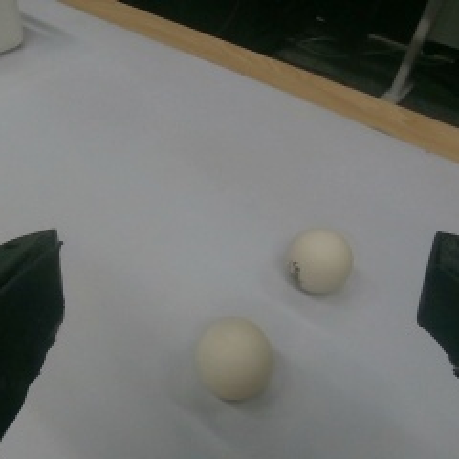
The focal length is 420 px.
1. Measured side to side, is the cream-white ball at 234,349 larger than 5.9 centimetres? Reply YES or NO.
NO
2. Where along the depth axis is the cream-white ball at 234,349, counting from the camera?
20.0 centimetres
